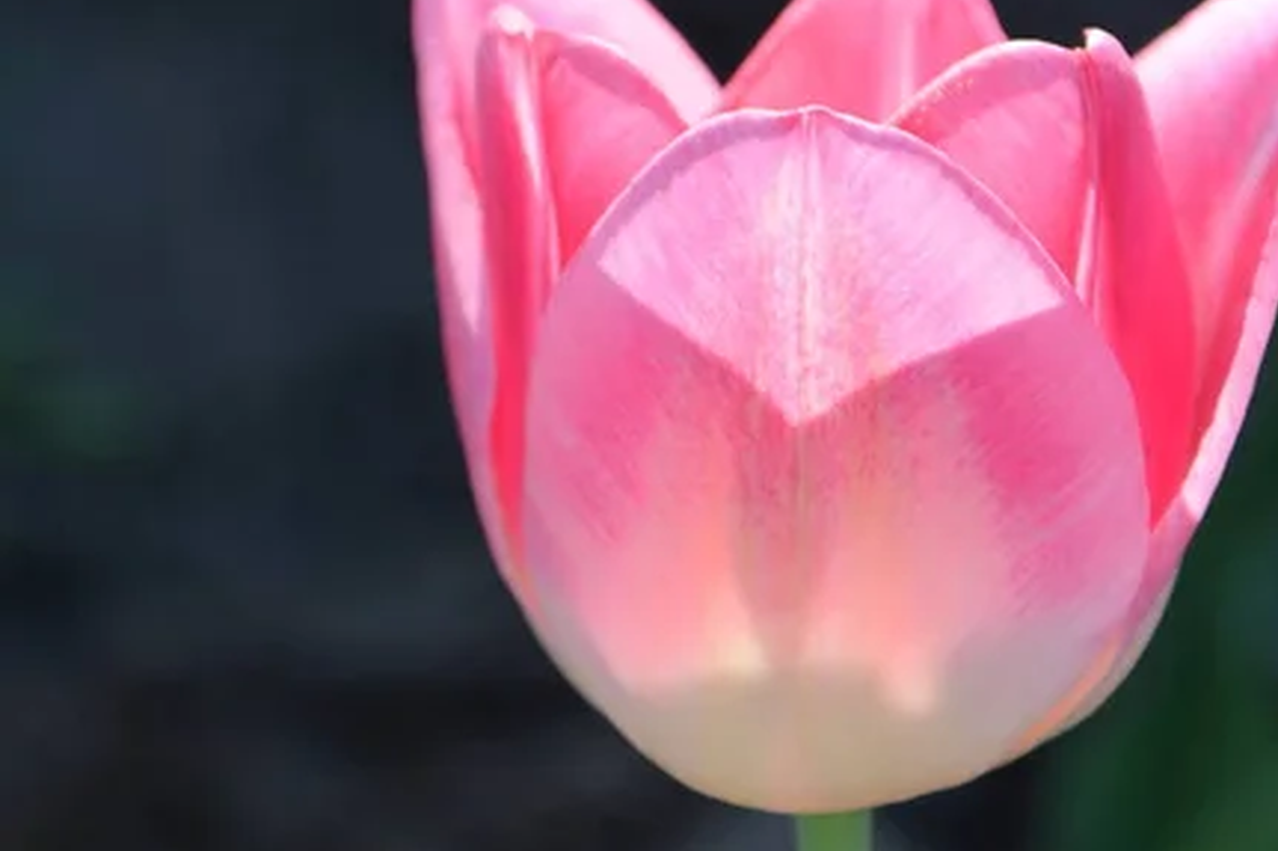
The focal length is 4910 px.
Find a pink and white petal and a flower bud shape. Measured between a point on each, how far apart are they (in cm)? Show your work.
Pink and white petal: pixel (822, 467), depth ≈ 32.1 cm
Flower bud shape: pixel (852, 345), depth ≈ 31.7 cm
Offset across the image ≈ 0.8 cm
Depth offset = 32.1 − 31.7 = 0.4 cm
Distance = √(offset across the image² + depth offset²) = √(0.8² + 0.4²) = 0.9 cm
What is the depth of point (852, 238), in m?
0.313
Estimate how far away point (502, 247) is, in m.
0.336
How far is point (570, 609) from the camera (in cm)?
32.9
